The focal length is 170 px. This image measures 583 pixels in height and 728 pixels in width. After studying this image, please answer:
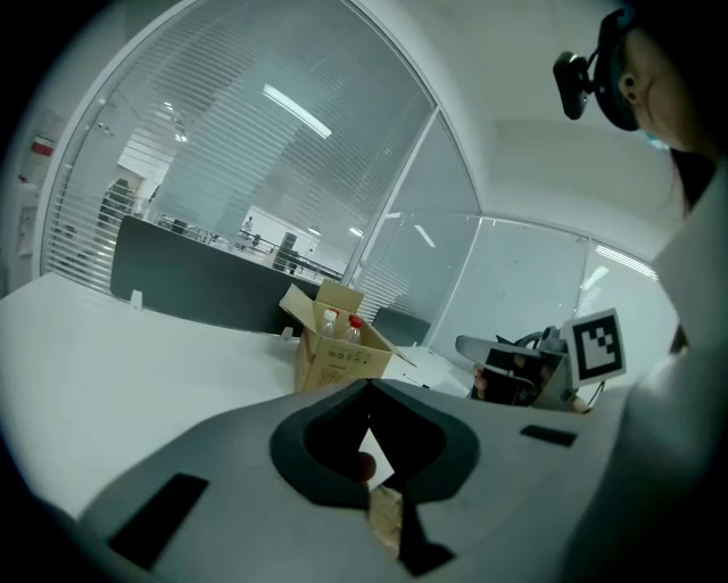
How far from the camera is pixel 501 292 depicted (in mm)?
1414

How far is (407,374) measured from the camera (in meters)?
0.850

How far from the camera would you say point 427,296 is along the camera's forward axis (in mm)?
1368

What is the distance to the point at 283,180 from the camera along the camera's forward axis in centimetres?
51.7

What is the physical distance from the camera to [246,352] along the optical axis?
0.447m

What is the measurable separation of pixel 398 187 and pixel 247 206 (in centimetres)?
69.2

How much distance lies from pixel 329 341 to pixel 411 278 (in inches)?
35.91

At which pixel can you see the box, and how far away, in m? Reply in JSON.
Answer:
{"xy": [336, 362], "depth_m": 0.352}

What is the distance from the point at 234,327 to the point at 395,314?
871 millimetres

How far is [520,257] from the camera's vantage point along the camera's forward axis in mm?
1347

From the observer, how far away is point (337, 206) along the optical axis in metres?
0.675

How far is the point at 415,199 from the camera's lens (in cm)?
92.7

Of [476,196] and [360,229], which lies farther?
[476,196]

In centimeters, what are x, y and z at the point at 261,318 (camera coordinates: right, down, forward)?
(-38.4, 9.4, 56.9)

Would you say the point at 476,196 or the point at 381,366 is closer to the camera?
the point at 381,366

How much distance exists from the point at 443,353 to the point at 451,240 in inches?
43.37

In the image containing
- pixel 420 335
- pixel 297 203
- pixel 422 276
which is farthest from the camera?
pixel 420 335

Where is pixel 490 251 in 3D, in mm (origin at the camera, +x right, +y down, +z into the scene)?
(1323, -442, 1560)
